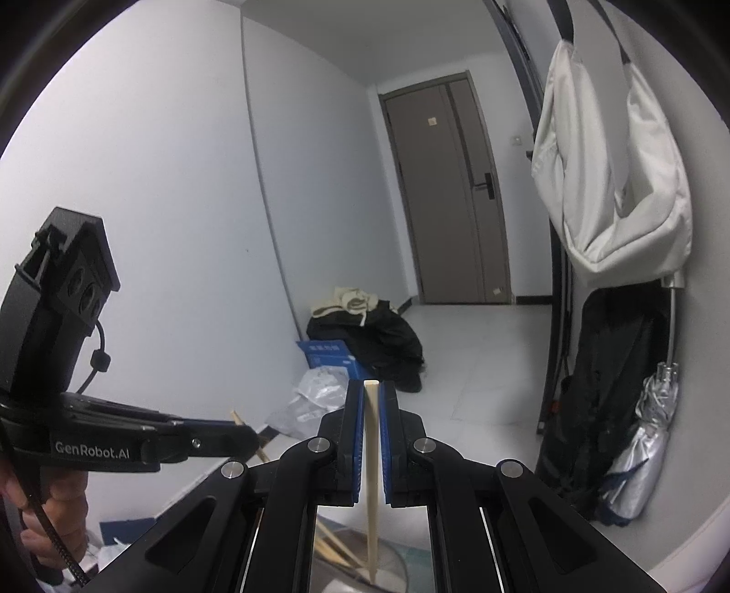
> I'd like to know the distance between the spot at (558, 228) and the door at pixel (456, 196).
about 210.7 centimeters
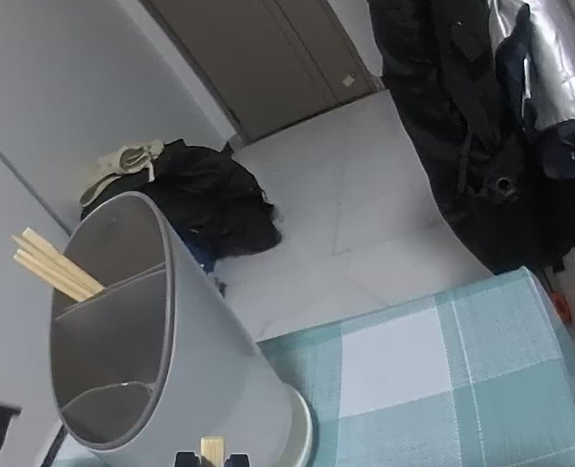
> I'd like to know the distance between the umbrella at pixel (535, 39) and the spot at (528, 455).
about 27.1 centimeters
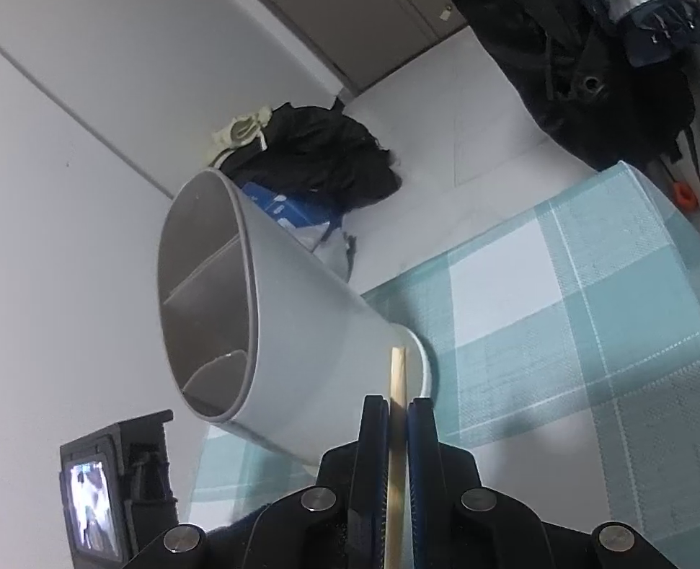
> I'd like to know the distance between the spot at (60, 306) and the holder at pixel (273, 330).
about 107.1 centimeters
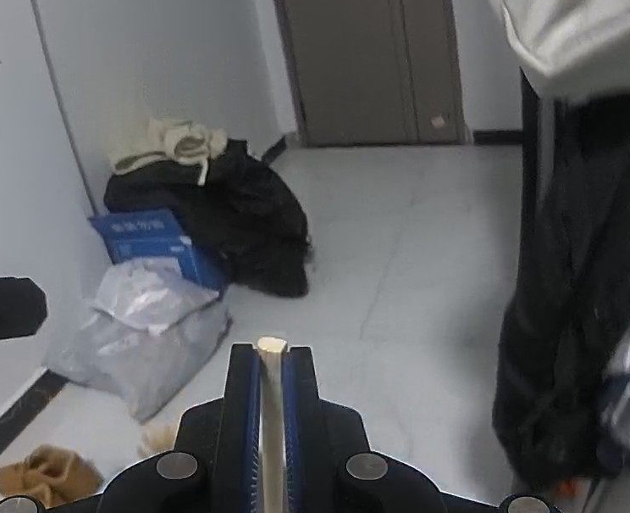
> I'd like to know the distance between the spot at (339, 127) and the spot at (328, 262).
about 116.8 centimeters
